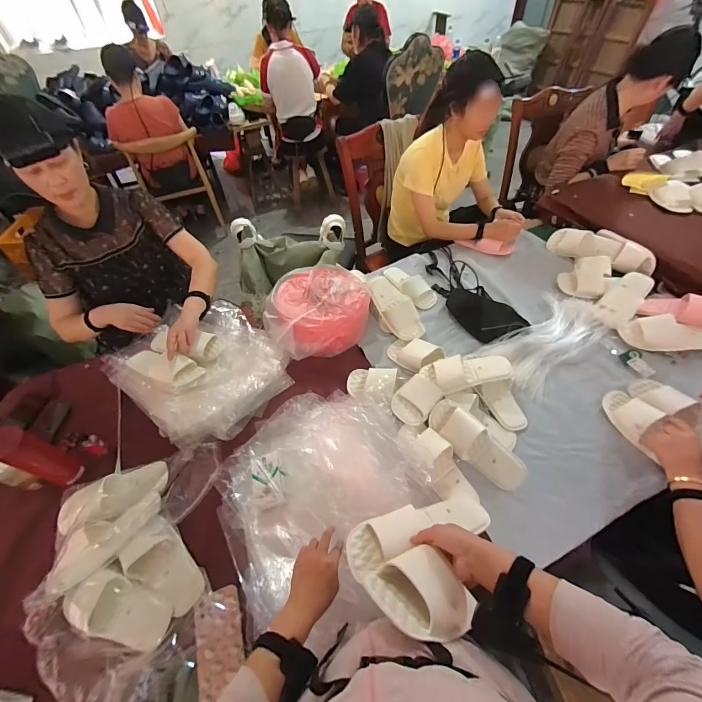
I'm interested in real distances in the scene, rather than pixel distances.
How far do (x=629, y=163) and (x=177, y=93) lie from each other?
8.269 feet

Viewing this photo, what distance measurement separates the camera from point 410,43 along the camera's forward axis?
1712mm

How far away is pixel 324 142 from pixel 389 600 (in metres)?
2.539

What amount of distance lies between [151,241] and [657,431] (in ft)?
4.620

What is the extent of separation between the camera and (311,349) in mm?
936

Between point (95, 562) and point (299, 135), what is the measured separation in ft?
7.621

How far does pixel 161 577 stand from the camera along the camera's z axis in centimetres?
64.6

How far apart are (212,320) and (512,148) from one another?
150.9cm

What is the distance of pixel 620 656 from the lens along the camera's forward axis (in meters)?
0.321

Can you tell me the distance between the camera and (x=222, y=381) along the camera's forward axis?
0.875 m

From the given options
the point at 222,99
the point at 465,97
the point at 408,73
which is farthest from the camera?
the point at 222,99

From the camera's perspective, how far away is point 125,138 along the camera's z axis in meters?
1.791

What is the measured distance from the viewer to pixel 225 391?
33.58 inches

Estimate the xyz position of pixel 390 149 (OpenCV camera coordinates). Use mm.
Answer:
(165, -839, 1401)

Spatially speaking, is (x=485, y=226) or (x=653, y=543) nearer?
(x=653, y=543)

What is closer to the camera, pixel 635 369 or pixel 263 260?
pixel 635 369

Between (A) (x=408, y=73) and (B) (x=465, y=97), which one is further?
(A) (x=408, y=73)

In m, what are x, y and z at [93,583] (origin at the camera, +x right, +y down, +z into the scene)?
(-0.477, 0.431, 0.624)

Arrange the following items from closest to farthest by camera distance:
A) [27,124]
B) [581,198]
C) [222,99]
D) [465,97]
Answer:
[27,124], [465,97], [581,198], [222,99]

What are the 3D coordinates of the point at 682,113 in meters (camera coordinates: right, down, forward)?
(1.407, -1.008, 1.426)

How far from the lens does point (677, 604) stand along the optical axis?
67.3 centimetres

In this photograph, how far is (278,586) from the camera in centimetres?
62.0

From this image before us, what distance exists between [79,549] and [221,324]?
0.624 m
